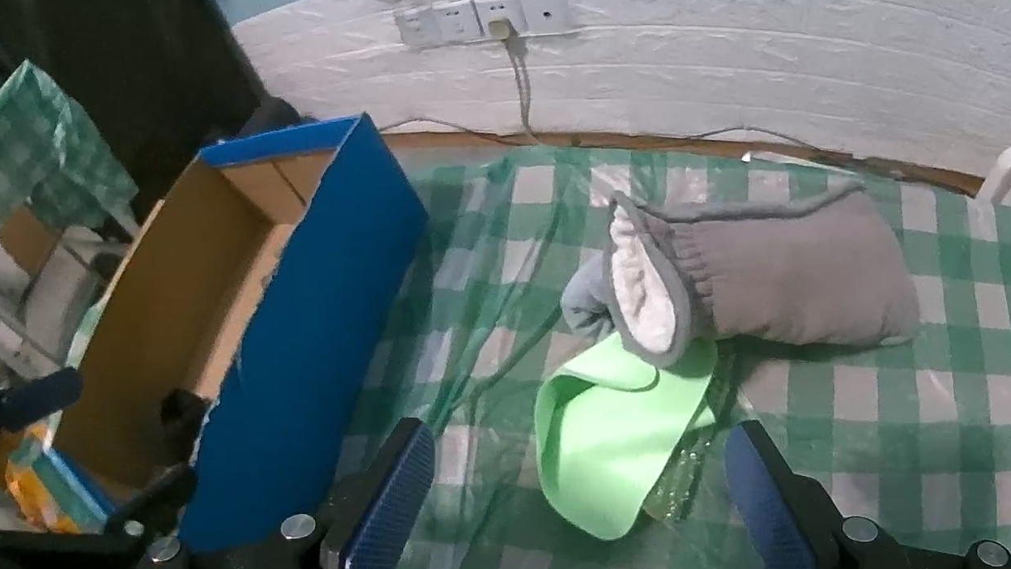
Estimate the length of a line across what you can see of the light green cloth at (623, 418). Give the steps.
True size ≈ 7.8 cm
Edges: (558, 368), (672, 456)
Apparent size = √((672 − 558)² + (456 − 368)²) = 144 px
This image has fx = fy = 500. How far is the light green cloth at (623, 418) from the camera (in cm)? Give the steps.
Depth = focal length × true size / apparent size = 500 × 7.8 / 144 = 27.1 cm
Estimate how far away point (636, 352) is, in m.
0.27
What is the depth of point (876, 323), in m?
0.26
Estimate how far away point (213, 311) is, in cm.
39.1
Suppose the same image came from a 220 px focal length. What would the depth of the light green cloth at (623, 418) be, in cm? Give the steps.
Depth = focal length × true size / apparent size = 220 × 7.8 / 144 = 11.9 cm
